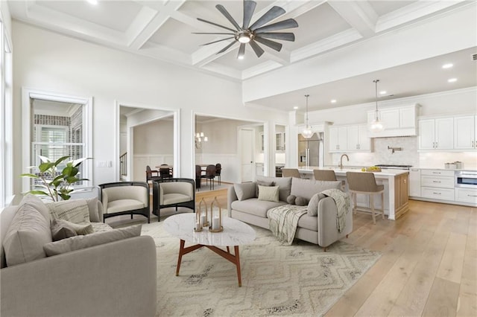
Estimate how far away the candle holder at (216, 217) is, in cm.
248.0
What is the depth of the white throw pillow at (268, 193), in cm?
397.1
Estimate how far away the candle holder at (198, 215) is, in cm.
248.9
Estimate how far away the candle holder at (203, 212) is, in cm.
259.6
